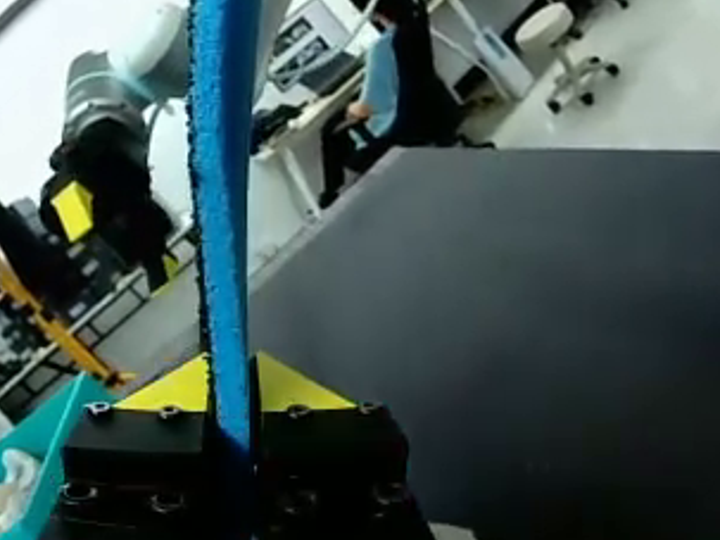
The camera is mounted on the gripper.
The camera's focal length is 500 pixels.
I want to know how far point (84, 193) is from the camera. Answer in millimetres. I'd say 323 mm.
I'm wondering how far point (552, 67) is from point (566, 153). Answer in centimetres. Best guess: 265.0 cm.
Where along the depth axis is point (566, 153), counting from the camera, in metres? Point (566, 153) sits about 0.549 m away.
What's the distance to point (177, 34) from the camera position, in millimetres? Estimated at 474 mm.
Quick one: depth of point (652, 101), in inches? I'd estimate 71.0 in.
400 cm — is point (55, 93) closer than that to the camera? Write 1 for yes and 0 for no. 1
